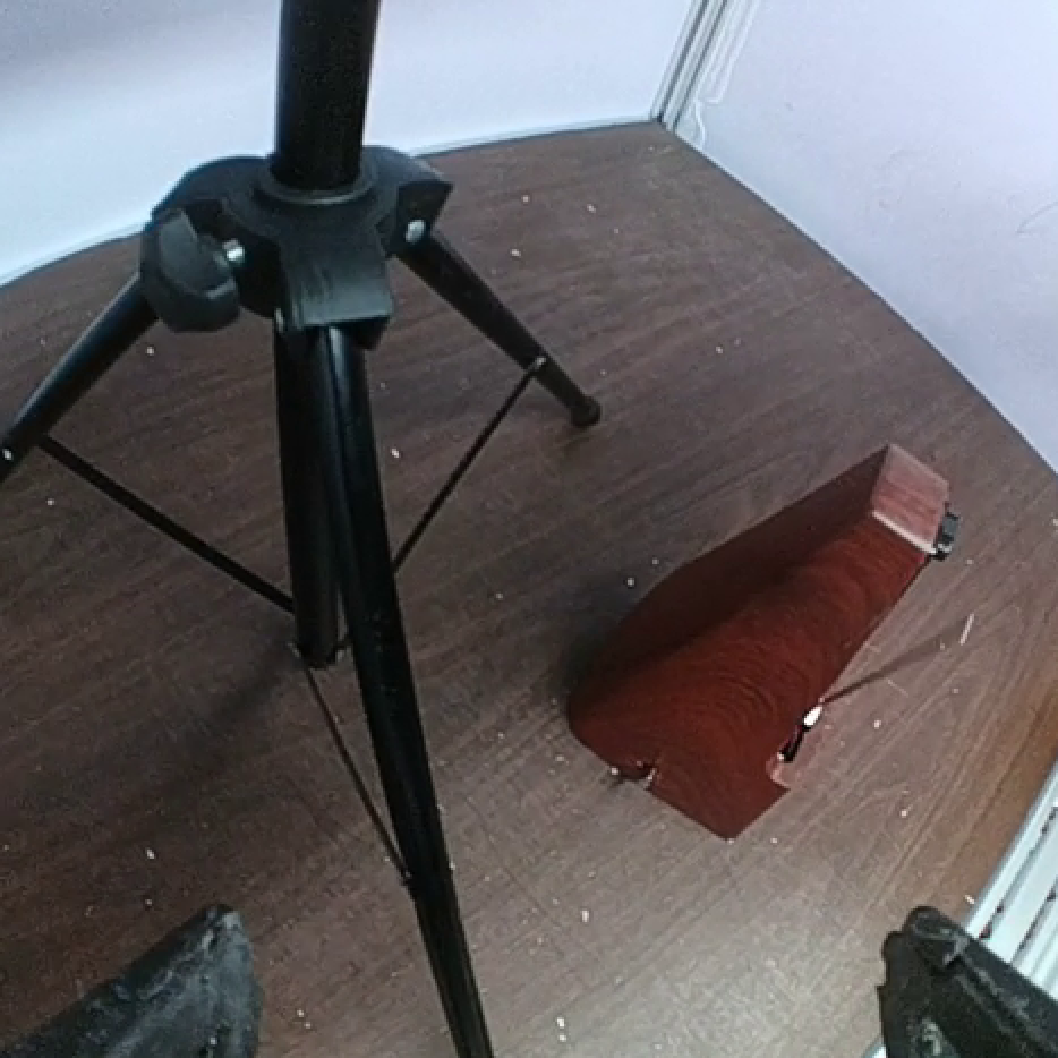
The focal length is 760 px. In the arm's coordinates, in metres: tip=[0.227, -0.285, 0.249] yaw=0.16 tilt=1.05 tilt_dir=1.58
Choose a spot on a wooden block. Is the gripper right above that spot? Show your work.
Wooden block: pixel (703, 685)
Going straight down, the gripper lands at: (448, 996)
Error right in the picture ≈ 0.091 m
Error up in the picture ≈ 0.119 m
Picture right, in the arm's axes = (cos(yaw), sin(yaw)) = (cos(0.16), sin(0.16)) = (0.987, 0.159)
Picture up, in the arm's axes = (-sin(yaw), cos(yaw)) = (-0.159, 0.987)
Move = error right × picture right + error up × picture up = 0.091 × (0.987, 0.159) + 0.119 × (-0.159, 0.987) = (0.071, 0.132) m
Goal = tip + move = (0.227, -0.285) + (0.071, 0.132) = (0.298, -0.153) m
Distance to move = √(0.071² + 0.132²) = 0.150 m
Lined up (within 0.02 m)? 0.150 ≥ 0.02, so no
